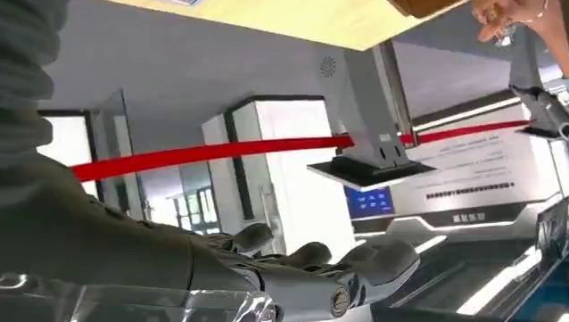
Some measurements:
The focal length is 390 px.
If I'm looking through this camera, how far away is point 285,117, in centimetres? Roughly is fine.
The camera is 389 centimetres from point 285,117.
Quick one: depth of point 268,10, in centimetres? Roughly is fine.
Looks like 51 centimetres.
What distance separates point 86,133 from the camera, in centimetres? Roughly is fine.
321 centimetres, roughly.
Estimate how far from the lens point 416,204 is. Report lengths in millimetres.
It's 8214 millimetres away.
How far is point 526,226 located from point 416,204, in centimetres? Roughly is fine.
Estimated: 219 centimetres.
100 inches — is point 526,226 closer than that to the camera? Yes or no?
no
